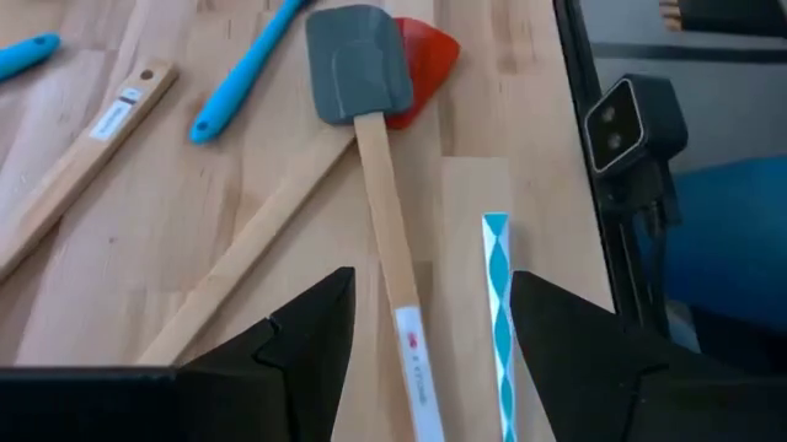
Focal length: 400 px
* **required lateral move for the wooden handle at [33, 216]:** left
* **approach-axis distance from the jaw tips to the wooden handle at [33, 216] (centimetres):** 11.2
